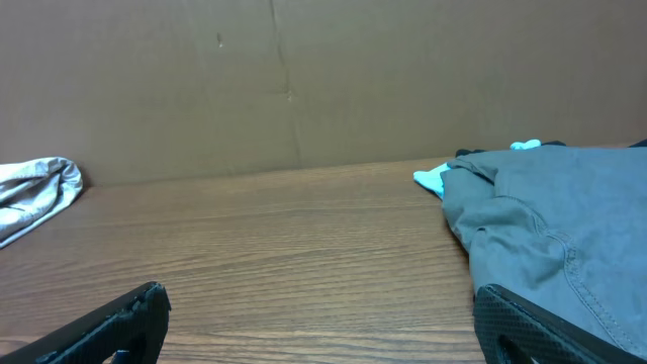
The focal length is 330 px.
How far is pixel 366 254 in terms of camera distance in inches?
15.54

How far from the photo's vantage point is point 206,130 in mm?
633

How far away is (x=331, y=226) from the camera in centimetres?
45.6

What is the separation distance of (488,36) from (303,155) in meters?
0.38

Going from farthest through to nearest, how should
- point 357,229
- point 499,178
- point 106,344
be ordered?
point 357,229
point 499,178
point 106,344

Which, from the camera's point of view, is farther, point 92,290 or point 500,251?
point 92,290

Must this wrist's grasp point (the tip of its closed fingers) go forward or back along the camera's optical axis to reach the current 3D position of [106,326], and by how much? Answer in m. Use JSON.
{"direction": "back", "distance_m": 0.026}

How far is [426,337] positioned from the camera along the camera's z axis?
0.932 feet

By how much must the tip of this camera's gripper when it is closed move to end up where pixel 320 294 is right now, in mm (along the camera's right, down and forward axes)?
(1, 85, 250)

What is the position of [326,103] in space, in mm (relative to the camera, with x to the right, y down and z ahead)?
(10, -141, 603)

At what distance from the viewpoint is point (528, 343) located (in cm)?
7.2

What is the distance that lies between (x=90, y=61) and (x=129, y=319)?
0.67 metres

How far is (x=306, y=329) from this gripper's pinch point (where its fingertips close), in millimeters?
238

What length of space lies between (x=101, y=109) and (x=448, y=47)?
2.118ft

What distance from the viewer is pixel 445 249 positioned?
0.38 metres

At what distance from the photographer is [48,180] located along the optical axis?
620 mm

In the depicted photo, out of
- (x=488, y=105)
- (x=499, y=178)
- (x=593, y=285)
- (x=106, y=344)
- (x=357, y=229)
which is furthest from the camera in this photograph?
(x=488, y=105)

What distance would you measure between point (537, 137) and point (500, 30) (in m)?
0.21

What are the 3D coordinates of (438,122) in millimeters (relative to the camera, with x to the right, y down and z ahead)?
(218, -107, 606)

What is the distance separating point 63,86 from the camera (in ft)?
1.99

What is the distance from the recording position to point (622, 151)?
442 millimetres

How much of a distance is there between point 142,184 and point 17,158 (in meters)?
0.27

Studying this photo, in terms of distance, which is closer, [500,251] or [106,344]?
[106,344]

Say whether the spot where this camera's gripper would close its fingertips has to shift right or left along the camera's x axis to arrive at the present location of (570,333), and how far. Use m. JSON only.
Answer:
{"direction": "right", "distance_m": 0.049}

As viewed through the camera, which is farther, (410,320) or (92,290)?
(92,290)

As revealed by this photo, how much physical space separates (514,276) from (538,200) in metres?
0.12

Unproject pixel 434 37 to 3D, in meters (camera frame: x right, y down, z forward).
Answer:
(0.190, -0.238, 0.544)
